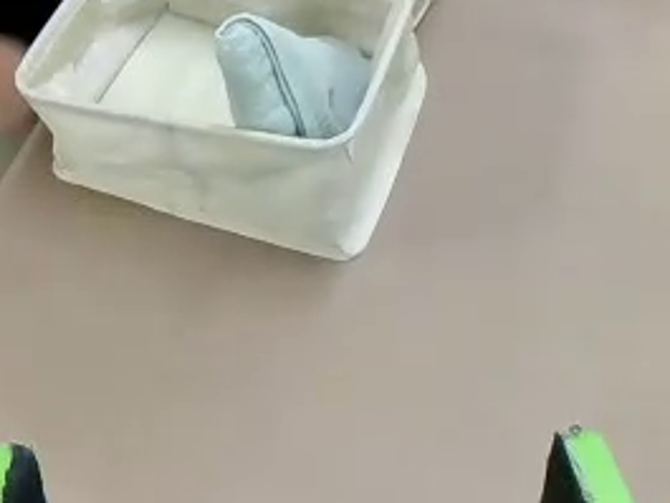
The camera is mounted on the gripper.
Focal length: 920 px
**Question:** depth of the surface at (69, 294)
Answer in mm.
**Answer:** 702 millimeters, roughly.

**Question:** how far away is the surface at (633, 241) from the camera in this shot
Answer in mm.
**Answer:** Depth: 723 millimeters.

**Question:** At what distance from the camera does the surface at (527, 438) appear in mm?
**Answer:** Around 640 millimeters.

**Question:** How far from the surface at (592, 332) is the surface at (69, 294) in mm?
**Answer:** They're about 407 millimeters apart.

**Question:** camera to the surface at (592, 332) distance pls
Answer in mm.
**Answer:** 681 millimeters.

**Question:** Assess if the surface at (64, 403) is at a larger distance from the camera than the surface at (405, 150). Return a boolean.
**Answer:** False

